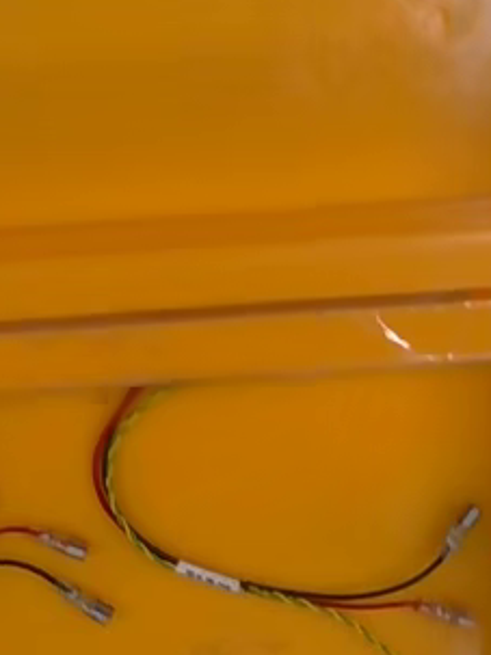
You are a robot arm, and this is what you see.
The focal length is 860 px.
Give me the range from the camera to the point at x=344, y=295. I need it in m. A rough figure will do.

~0.22 m

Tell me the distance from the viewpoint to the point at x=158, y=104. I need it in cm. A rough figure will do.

~27 cm

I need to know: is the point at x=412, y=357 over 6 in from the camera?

Yes

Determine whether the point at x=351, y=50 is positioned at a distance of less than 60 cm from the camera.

Yes

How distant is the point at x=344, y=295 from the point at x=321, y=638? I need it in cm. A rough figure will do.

~14 cm

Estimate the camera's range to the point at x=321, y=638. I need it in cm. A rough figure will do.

~30 cm

